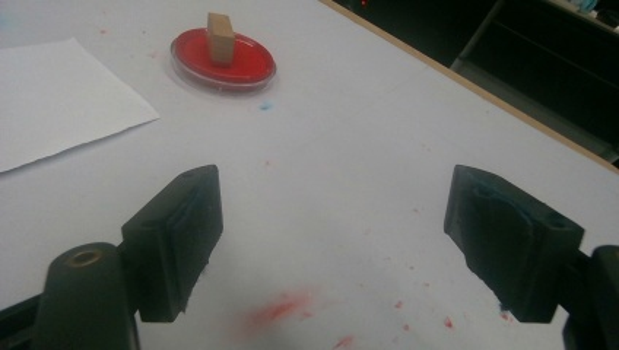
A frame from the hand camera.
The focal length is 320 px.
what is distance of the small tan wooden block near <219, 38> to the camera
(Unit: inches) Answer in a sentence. From where the picture was taken, the small tan wooden block near <219, 38> is about 8.6 inches away.
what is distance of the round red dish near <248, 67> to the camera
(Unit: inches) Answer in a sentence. From where the picture was taken, the round red dish near <248, 67> is about 9.6 inches away.
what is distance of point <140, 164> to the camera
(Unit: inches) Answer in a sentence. From where the picture was taken, point <140, 164> is about 6.7 inches away.
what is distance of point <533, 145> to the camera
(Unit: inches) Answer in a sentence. From where the picture was taken, point <533, 145> is about 13.5 inches away.
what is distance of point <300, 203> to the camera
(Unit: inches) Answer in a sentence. From where the picture was taken, point <300, 203> is about 7.3 inches away.
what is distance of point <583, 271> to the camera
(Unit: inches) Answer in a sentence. From where the picture was taken, point <583, 271> is about 2.5 inches away.
